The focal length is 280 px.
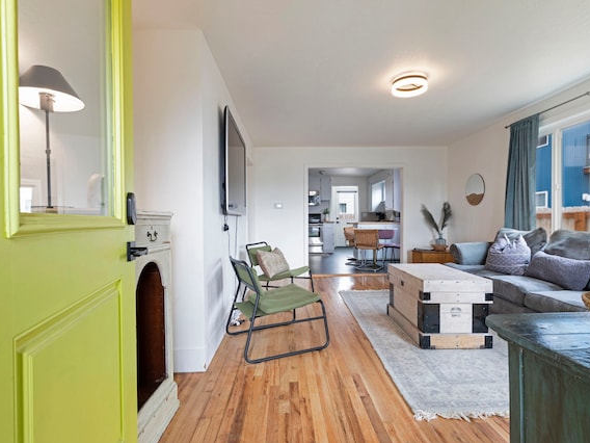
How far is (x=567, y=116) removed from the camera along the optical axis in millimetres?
2878

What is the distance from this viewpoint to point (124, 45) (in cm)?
87

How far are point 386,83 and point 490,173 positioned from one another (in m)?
2.47

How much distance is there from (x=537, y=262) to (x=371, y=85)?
2.30 meters

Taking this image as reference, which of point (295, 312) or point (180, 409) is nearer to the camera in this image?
point (180, 409)

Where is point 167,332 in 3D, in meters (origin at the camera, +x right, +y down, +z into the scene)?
(-0.68, 0.59, 1.47)

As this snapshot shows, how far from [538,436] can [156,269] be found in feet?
5.05

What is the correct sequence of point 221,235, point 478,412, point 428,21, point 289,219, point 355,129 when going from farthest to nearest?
point 289,219
point 355,129
point 221,235
point 428,21
point 478,412

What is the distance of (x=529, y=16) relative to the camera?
1.79 metres

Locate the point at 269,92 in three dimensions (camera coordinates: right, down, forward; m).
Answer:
(-0.26, -1.33, 2.84)

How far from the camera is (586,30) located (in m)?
1.95

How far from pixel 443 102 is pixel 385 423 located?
10.5 feet

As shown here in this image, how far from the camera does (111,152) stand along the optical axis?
848 mm

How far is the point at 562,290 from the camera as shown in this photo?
2252 mm

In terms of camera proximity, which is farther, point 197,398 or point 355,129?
point 355,129

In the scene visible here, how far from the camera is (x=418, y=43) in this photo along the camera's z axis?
2051 mm

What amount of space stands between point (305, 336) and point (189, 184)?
1.58 metres

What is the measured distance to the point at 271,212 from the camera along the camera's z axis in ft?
16.5

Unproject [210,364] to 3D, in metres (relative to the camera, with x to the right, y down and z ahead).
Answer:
(-0.60, 1.01, 1.95)

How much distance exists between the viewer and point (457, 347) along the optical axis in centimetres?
209

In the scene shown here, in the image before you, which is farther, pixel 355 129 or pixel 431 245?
pixel 431 245

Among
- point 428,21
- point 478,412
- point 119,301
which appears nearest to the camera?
point 119,301

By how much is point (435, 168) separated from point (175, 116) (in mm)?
4724
